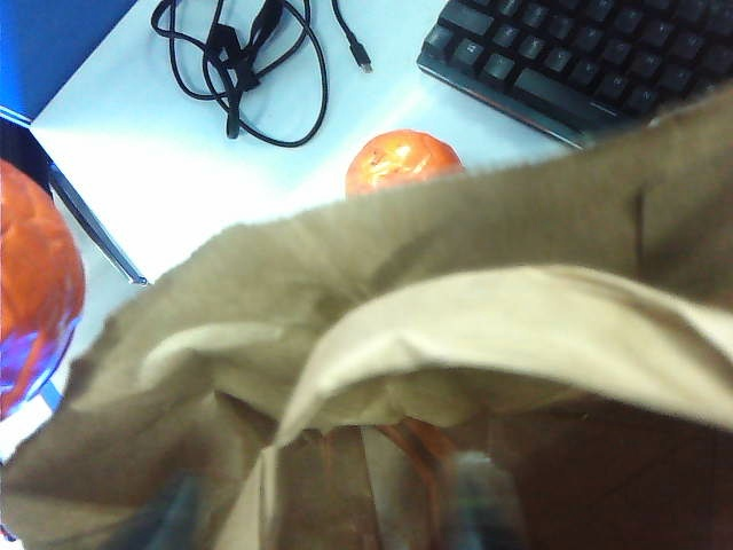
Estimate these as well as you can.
Q1. whats the distance to the glossy wrinkled orange located at [401, 157] from the gripper fingers
Roughly is fine. Tell me briefly.
A1. Estimated at 0.25 m.

Q2. Please say if the black keyboard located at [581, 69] is on the left or right of the tool. Tell me briefly.
A2. Right, that's it.

Q3. Looking at this wrist-camera photo, should the end effector go up or down to be pointed right at the black keyboard? Tell me briefly.
A3. Up, as the camera sees it.

